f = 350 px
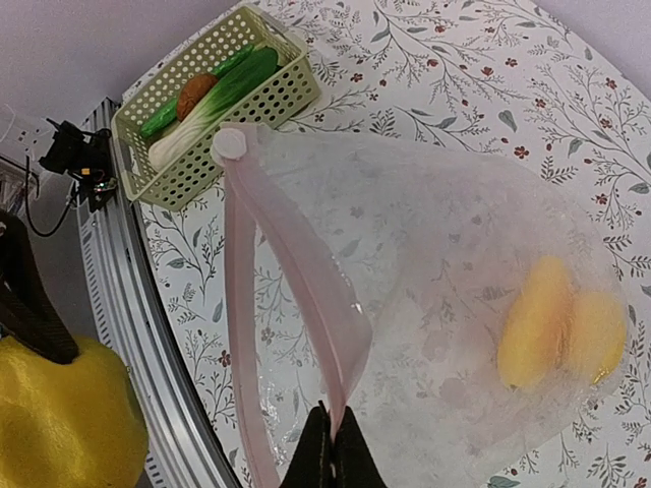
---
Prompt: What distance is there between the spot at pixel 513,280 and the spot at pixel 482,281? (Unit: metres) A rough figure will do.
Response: 0.03

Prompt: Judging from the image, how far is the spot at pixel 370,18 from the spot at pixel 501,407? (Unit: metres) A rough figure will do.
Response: 0.55

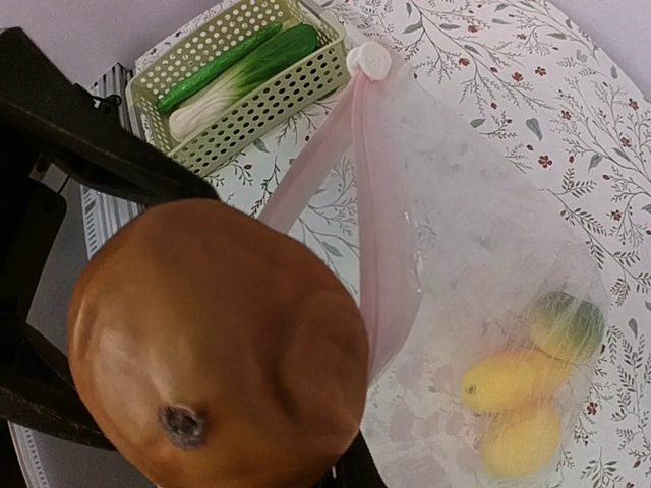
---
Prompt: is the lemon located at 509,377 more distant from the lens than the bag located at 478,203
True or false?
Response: false

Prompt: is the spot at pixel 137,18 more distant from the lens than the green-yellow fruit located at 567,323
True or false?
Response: true

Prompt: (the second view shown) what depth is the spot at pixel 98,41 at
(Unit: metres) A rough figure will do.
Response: 0.55

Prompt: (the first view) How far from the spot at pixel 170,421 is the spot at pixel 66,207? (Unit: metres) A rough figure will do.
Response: 0.49

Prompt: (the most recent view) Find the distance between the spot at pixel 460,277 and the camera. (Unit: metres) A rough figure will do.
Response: 0.33

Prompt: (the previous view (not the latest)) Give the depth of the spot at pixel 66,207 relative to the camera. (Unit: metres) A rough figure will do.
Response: 0.57

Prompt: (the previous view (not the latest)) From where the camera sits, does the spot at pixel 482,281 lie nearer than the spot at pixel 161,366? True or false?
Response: true

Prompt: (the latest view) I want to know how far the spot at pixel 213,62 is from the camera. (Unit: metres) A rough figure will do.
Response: 0.47

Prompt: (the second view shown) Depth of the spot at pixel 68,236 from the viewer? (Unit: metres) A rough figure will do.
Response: 0.50

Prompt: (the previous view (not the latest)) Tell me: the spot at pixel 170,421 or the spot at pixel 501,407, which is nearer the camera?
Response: spot at pixel 501,407

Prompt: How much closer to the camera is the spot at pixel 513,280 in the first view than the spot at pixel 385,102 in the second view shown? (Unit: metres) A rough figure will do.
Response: 0.10

